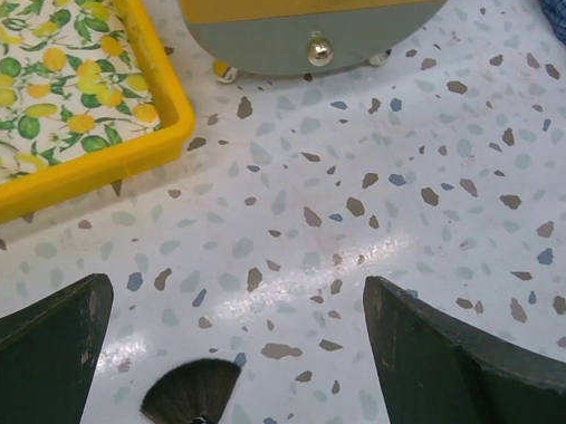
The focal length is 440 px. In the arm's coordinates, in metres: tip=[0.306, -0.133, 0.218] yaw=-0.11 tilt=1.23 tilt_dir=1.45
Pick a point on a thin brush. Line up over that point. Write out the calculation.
Thin brush: at (188, 400)
Spot straight below the gripper: (235, 344)
Error right in the image ~ -0.034 m
Error up in the image ~ -0.040 m
Image right, in the arm's axes = (cos(yaw), sin(yaw)) = (cos(-0.11), sin(-0.11)) = (0.994, -0.110)
Image up, in the arm's axes = (-sin(yaw), cos(yaw)) = (0.110, 0.994)
Move = error right * image right + error up * image up = -0.034 * (0.994, -0.110) + (-0.040) * (0.110, 0.994) = (-0.038, -0.036) m
Goal = tip + move = (0.306, -0.133) + (-0.038, -0.036) = (0.268, -0.169) m
Distance to move = sqrt((-0.038)**2 + (-0.036)**2) = 0.052 m
Lined up to begin with (within 0.02 m)? 0.052 >= 0.02, so no
